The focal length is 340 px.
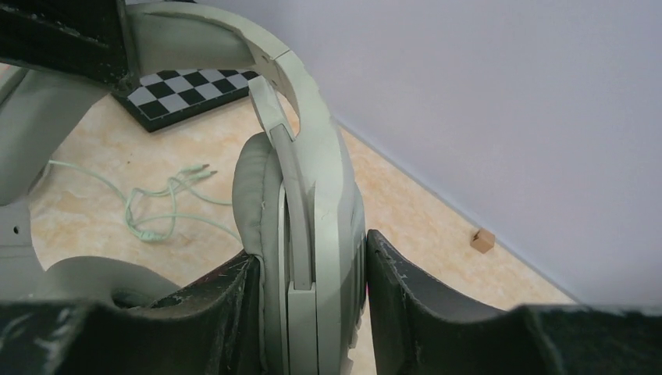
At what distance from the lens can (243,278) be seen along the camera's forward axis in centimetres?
9.8

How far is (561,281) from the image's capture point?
669 millimetres

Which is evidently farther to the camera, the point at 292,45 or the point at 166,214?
the point at 292,45

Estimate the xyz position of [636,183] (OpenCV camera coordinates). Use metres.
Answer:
(0.480, -0.010, 0.524)

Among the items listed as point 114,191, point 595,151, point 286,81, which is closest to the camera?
point 286,81

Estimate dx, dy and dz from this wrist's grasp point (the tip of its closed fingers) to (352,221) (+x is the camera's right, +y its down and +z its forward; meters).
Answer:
(0.012, -0.009, -0.023)

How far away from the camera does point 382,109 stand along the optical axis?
2.247 ft

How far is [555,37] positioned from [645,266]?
431 mm

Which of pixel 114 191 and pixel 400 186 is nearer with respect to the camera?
pixel 114 191

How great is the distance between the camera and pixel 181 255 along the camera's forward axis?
1.426 feet

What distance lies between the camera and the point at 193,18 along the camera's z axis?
0.516 ft

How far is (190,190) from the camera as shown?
19.53 inches

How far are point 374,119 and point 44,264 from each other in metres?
0.576

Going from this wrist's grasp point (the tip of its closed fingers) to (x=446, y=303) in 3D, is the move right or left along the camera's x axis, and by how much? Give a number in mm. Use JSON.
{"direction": "right", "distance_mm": 30}

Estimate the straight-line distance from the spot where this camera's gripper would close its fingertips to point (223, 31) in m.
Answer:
0.108

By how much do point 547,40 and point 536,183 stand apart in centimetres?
24.4

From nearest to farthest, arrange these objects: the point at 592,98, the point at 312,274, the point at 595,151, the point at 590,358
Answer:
1. the point at 590,358
2. the point at 312,274
3. the point at 592,98
4. the point at 595,151

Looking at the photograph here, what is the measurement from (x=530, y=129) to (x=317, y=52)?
1.397 ft

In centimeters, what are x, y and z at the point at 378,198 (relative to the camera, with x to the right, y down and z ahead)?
(8.7, 1.7, 62.9)

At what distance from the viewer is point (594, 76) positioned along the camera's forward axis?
483 mm

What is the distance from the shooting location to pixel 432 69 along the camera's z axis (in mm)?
594

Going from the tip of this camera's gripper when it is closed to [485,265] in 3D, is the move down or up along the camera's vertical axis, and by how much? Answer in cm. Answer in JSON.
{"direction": "down", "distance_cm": 12.0}

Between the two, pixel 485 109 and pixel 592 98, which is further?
pixel 485 109

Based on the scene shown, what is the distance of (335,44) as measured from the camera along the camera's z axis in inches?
26.07

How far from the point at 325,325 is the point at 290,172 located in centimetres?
5.4

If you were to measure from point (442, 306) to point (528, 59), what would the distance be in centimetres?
56.7

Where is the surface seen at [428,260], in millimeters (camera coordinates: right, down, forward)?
(168, 122, 580)
